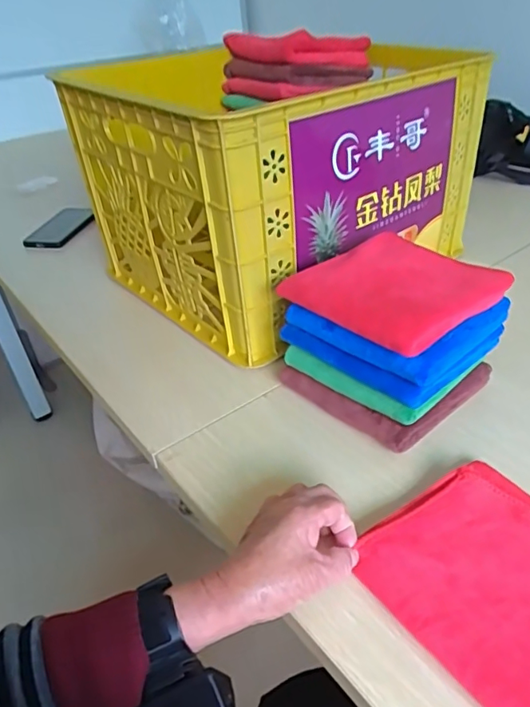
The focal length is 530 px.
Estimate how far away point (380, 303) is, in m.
0.512
